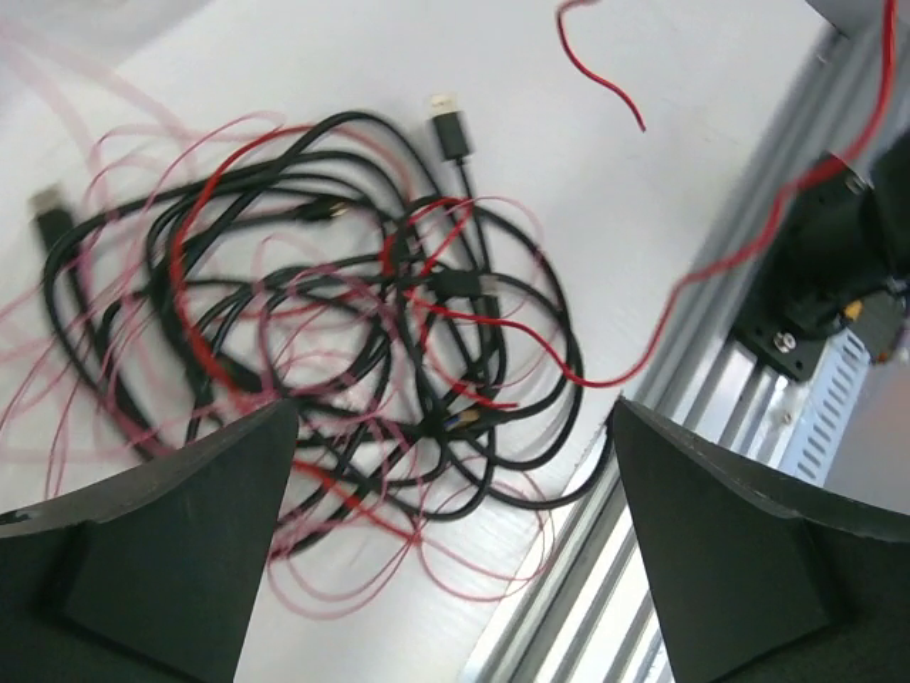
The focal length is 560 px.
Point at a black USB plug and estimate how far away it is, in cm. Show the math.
Position in the image: (444, 107)
Edge pixels: (439, 96), (459, 161)
Size in pixels = √((459 − 439)² + (161 − 96)²) = 68 px
Actual size ≈ 4.2 cm
Depth = focal length × actual size / size in pixels = 560 × 4.2 / 68 = 34.6 cm
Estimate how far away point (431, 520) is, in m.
0.314
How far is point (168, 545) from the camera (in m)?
0.086
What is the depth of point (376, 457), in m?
0.316
